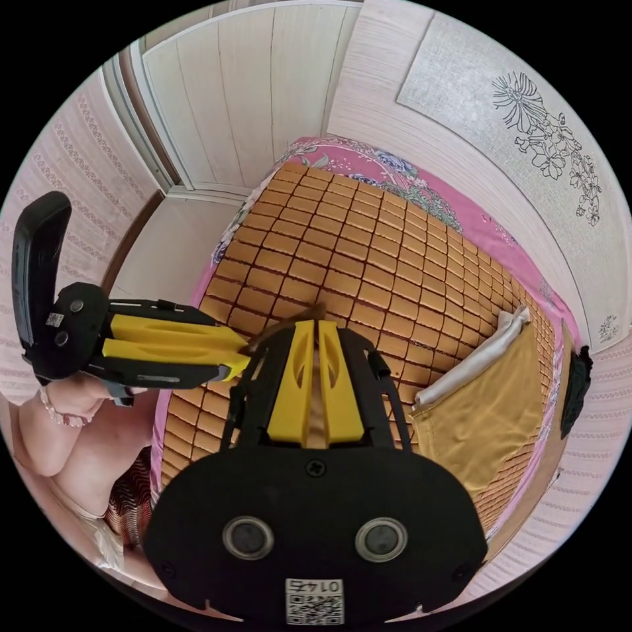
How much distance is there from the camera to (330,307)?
187 millimetres

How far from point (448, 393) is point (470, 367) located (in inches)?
1.86

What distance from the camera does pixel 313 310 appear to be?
17.8cm

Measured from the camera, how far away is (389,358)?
0.592ft

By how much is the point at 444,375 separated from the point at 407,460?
176mm

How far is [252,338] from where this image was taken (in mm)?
165

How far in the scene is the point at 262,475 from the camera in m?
0.04

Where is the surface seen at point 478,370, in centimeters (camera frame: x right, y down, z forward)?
(19.8, 6.5, 16.7)

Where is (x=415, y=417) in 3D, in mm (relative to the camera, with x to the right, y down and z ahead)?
(103, 104, 159)

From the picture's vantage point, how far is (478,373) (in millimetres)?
167

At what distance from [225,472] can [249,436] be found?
0.055 ft

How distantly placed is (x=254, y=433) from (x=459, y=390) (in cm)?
21.9

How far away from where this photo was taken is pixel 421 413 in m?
0.16

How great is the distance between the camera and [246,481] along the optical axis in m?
0.04

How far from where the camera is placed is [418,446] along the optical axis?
0.521ft

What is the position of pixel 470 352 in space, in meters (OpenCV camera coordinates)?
(0.201, 0.046, 0.189)
